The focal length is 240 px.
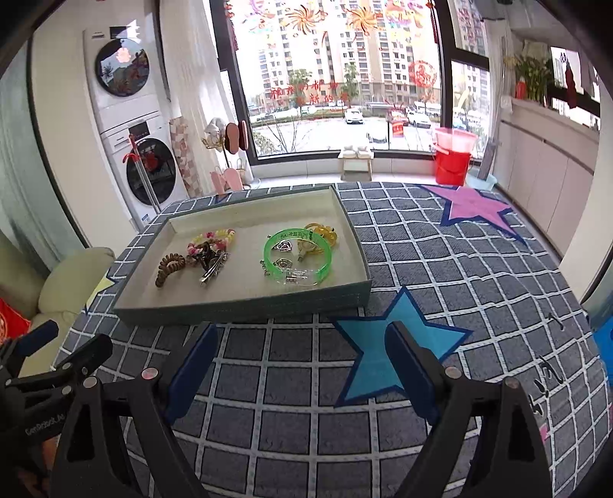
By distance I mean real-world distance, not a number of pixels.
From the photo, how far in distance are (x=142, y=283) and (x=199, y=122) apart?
1.855 meters

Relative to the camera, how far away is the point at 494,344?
155 mm

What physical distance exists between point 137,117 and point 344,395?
1813 millimetres

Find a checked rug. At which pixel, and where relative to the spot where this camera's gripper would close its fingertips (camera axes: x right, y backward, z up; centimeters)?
[441, 268], offset (16.3, -11.0, 2.8)

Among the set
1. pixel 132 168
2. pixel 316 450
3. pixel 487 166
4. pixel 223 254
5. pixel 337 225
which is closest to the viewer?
pixel 316 450

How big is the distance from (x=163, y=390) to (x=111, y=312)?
300mm

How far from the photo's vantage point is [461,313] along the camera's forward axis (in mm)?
189

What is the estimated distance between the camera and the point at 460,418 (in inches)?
1.76

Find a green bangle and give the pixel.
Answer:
(297, 258)

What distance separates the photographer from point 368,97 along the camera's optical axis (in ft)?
4.985

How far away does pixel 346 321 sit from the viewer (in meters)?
0.210

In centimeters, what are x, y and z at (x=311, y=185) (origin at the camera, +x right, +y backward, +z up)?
(2.2, -44.0, 14.6)

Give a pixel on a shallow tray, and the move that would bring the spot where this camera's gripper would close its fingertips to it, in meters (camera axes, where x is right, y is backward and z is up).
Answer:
(245, 303), offset (-0.049, -0.073, 0.000)

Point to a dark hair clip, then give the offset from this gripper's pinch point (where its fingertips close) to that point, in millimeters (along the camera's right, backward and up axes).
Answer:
(211, 264), offset (-112, -151, 33)

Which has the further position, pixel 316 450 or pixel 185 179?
pixel 185 179

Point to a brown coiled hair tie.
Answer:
[169, 269]

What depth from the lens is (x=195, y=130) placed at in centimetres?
159.7

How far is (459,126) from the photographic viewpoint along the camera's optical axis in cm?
143.8

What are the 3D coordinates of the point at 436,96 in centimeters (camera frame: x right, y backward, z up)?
(114.0, -135.1, 137.5)

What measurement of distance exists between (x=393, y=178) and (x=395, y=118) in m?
0.540

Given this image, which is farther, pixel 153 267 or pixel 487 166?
pixel 487 166

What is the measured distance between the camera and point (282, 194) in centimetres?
36.0
